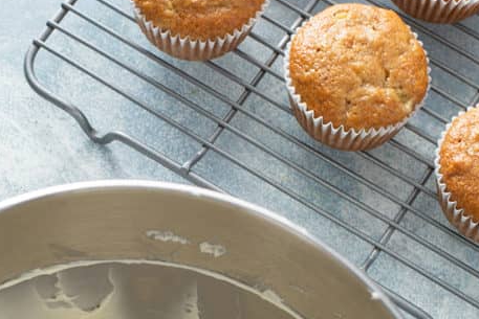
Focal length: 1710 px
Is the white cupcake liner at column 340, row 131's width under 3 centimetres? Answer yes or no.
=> no
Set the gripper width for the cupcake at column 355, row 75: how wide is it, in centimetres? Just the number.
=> 6.6
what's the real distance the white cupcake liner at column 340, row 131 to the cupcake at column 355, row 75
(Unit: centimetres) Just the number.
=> 2.6
